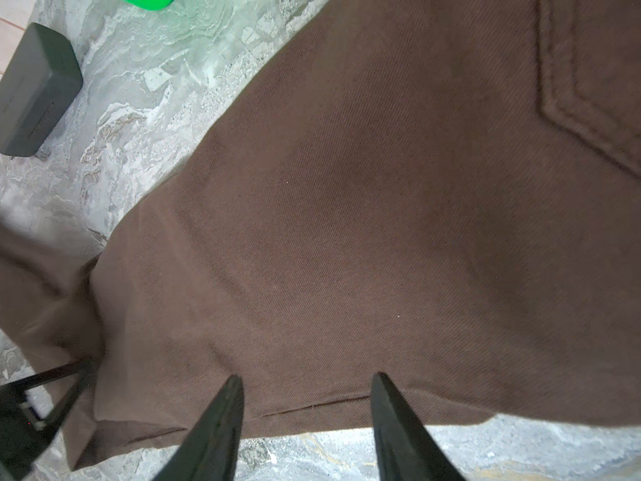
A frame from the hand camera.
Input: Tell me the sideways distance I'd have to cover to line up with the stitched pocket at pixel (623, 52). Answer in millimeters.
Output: 96 to the right
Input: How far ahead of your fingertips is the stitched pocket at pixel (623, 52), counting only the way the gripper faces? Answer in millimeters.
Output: 32
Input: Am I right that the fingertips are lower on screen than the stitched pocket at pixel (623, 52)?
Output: yes
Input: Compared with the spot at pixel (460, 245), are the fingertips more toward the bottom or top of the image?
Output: bottom
